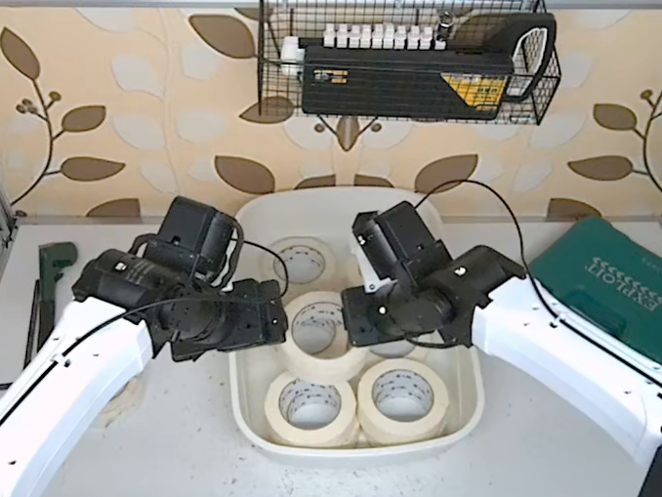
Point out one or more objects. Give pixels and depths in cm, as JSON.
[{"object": "black yellow box", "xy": [476, 70], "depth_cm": 84.7}]
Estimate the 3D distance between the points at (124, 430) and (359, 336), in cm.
39.0
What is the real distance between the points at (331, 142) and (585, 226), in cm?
43.5
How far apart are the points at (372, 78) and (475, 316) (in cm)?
37.2
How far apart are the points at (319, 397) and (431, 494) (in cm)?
19.3
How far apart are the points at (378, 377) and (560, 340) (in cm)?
40.2
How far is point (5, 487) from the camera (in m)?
0.445
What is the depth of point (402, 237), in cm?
68.0
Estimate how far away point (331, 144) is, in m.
1.150
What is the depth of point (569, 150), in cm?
114.8
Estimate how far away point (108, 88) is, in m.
1.070
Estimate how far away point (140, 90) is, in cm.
107.5
